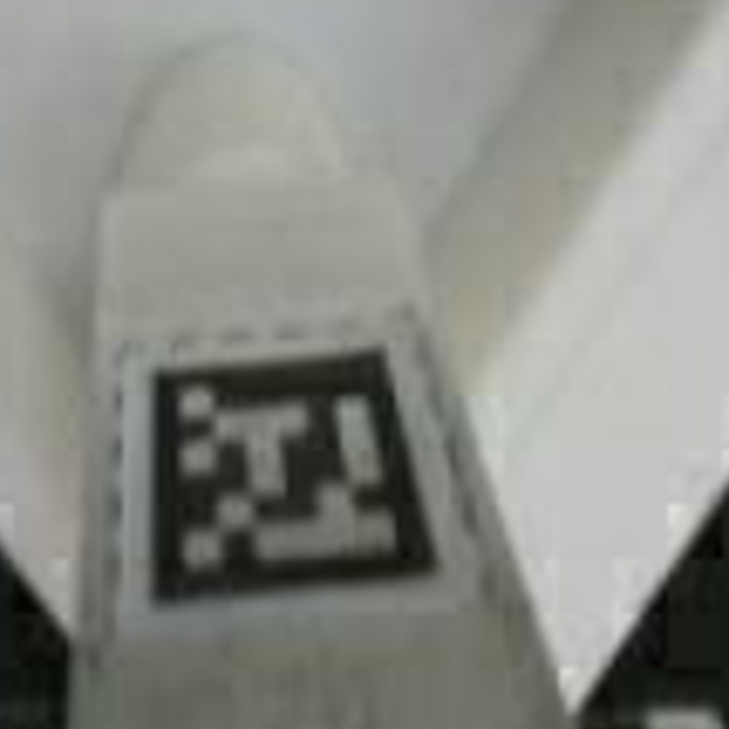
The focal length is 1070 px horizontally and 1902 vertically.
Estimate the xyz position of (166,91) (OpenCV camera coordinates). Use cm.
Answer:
(-2.5, -1.9, 13.3)

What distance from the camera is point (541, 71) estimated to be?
0.143 metres

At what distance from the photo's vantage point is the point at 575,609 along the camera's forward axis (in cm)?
13.3

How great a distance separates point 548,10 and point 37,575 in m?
0.076

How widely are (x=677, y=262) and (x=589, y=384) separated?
0.012 meters

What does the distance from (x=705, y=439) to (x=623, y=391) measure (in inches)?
0.42

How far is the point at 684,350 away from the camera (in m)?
0.127

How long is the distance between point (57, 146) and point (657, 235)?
0.072 m

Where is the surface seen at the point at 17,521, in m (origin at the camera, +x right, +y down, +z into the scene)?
(-0.038, 0.010, 0.116)

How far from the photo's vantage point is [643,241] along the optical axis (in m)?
0.123

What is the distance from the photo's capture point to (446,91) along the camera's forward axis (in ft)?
0.467

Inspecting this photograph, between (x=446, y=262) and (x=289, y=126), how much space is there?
2.4 cm

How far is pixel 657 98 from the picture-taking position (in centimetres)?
12.0

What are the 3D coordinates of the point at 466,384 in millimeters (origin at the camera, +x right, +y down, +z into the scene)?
(12, 1, 127)

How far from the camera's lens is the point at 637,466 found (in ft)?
0.426

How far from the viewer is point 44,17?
5.11 inches

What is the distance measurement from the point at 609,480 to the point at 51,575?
0.064 metres

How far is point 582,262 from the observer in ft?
0.402
